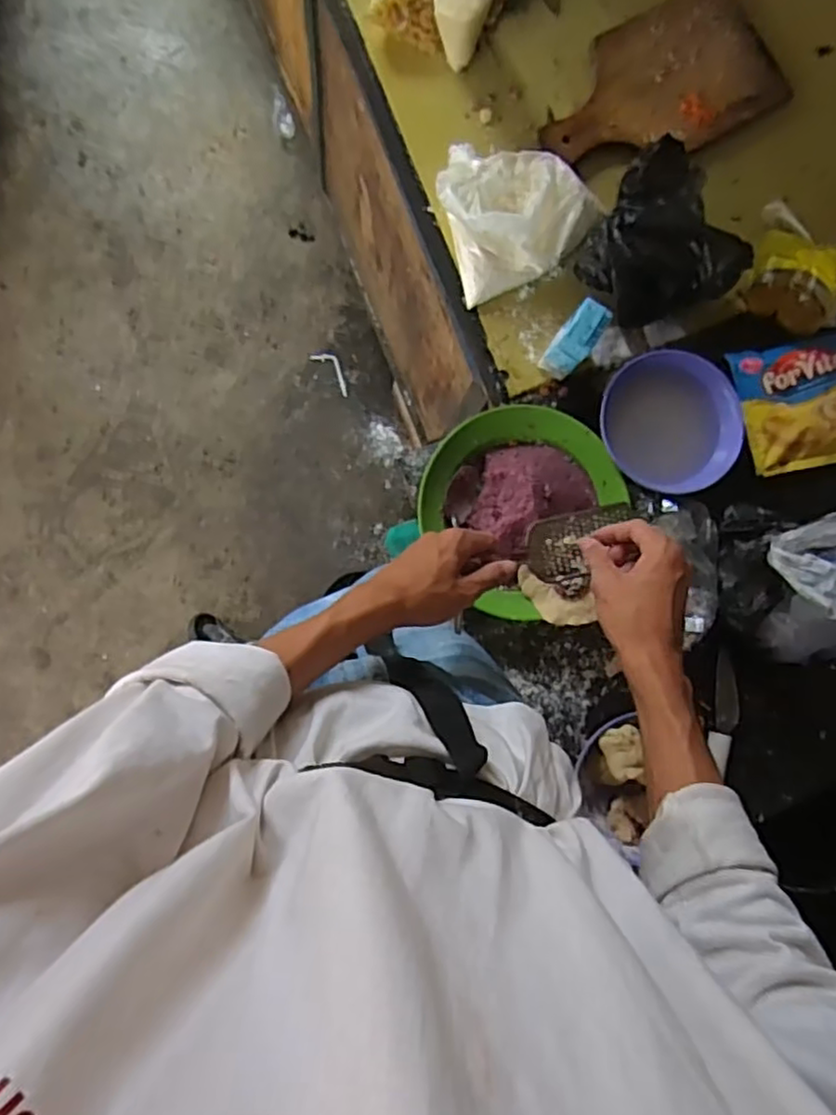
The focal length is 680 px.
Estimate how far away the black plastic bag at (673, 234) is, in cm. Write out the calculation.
Endpoints: (632, 161), (722, 296)
Real size ≈ 17.5 cm
Apparent size = √((722 - 632)² + (296 - 161)²) = 162 px
Distance = focal length × real size / apparent size = 680 × 17.5 / 162 = 73.5 cm
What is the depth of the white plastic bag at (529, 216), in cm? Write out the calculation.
Endpoints: (441, 209), (602, 209)
Real size ≈ 17.2 cm
Apparent size = 602 - 441 = 161 px
Distance = focal length × real size / apparent size = 680 × 17.2 / 161 = 72.6 cm
